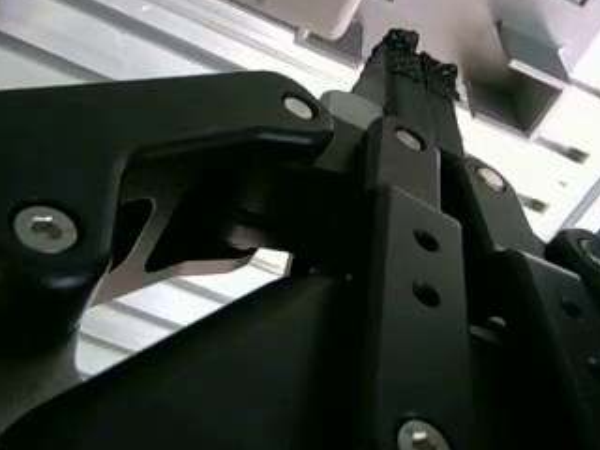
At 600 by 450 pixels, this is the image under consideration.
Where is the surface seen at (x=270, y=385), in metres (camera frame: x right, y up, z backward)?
(-0.003, -0.015, -0.074)

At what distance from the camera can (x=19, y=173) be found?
7.9 cm

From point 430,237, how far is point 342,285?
1.4 centimetres

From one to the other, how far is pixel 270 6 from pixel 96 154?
0.477 feet

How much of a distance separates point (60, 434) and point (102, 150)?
36 millimetres

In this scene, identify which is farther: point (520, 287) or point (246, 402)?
point (520, 287)

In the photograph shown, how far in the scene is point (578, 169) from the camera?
1.361 feet

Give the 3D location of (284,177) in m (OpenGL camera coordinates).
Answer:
(-0.002, 0.007, -0.110)

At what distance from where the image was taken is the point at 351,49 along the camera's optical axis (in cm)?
34.3

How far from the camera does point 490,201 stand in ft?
0.385

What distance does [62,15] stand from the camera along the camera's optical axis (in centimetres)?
38.5

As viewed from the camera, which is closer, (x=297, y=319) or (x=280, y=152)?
(x=297, y=319)

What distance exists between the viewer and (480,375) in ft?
0.286

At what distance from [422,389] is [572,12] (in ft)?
1.070

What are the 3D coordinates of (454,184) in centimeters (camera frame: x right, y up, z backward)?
(2.6, 0.7, -12.3)

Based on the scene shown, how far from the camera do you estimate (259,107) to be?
0.353ft

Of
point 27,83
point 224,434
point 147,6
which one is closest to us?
point 224,434

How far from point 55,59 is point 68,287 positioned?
360 millimetres

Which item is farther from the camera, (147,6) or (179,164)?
(147,6)

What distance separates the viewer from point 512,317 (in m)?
0.095

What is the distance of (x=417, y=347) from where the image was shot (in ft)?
0.251

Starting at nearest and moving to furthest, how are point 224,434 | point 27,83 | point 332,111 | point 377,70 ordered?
1. point 224,434
2. point 332,111
3. point 377,70
4. point 27,83

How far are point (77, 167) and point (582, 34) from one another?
33.1cm
